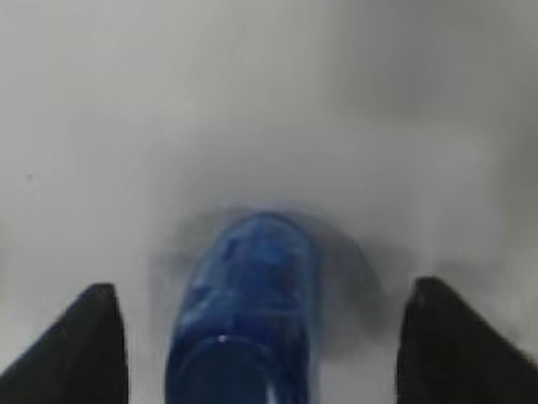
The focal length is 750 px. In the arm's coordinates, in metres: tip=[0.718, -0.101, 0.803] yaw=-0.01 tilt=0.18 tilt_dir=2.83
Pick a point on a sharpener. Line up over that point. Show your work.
Sharpener: pixel (243, 358)
Spot straight below the gripper: (258, 303)
Offset right in the picture ≈ 0.002 m
Offset up in the picture ≈ 0.008 m, after correcting for the viewing angle (in raw pixels, the point is below the landing spot)
Picture right, in the arm's axes = (cos(yaw), sin(yaw)) = (cos(-0.01), sin(-0.01)) = (1.000, -0.010)
Picture up, in the arm's axes = (-sin(yaw), cos(yaw)) = (0.010, 1.000)
Move = offset right × picture right + offset up × picture up = 0.002 × (1.000, -0.010) + 0.008 × (0.010, 1.000) = (0.002, 0.008) m
Goal = tip + move = (0.718, -0.101) + (0.002, 0.008) = (0.720, -0.093) m
Distance to move = √(0.002² + 0.008²) = 0.008 m
Lined up before the move (within 0.02 m)? 0.008 < 0.02, so yes
